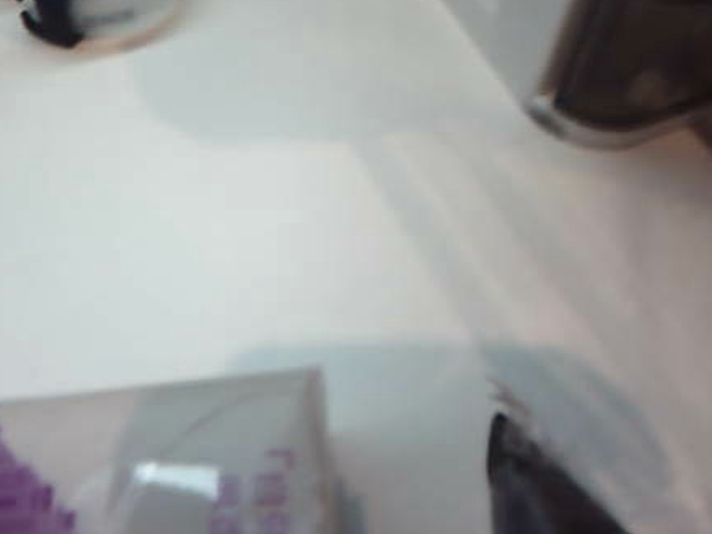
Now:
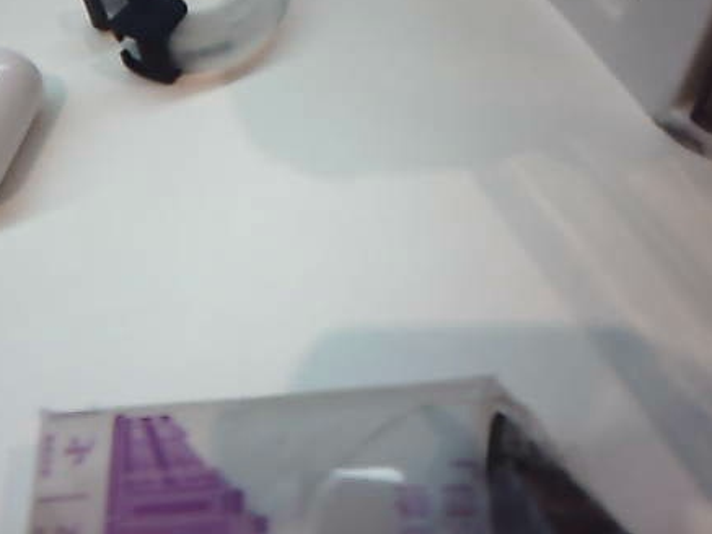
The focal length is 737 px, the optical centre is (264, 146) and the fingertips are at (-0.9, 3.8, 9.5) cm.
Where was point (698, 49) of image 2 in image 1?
[557, 39]
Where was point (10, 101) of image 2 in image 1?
out of view
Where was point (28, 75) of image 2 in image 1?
out of view
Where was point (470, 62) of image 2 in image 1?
[359, 46]
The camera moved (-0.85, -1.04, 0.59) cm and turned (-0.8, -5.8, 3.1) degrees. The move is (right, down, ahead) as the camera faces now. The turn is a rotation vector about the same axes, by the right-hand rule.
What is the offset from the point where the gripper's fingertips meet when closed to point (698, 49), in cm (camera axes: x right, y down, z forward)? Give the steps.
Same point in image 1: (557, 39)
Lens distortion: small
With the camera's turn undone = (557, 39) rotated by (0.8, 5.8, -3.1) degrees = (641, 5)
Shift in x = 641 - 698 = -57 px
Pixels from centre = 641 - 264 = 377 px
Depth = (focal length · move right - pixels from centre · move ahead) / shift = (737 · (-0.85) - 377 · 0.59) / (-57) = (-626.45 - 222.43) / (-57) = -848.88 / (-57) = 14.9 cm
Right of the camera = (x - centre x) · depth / focal length = (698 - 264) · 14.9 / 737 = 8.8 cm
Down from the camera = (y - centre y) · depth / focal length = (49 - 146) · 14.9 / 737 = -2.0 cm
Offset = (right, down, depth) - fingertips = (8.8, -2.0, 14.9) - (-0.9, 3.8, 9.5) = (9.7, -5.8, 5.4) cm
Between the fingers? no
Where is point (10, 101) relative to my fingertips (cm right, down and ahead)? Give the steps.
Same point in image 1: out of view, so can't triangulate
Depth by eye ≈ 18.4 cm
Right of the camera = (x - centre x) · depth / focal length = (10 - 264) · 18.4 / 737 = -6.3 cm
Down from the camera = (y - centre y) · depth / focal length = (101 - 146) · 18.4 / 737 = -1.1 cm
Offset = (right, down, depth) - fingertips = (-6.3, -1.1, 18.4) - (-0.9, 3.8, 9.5) = (-5.4, -4.9, 8.9) cm
Between the fingers? no
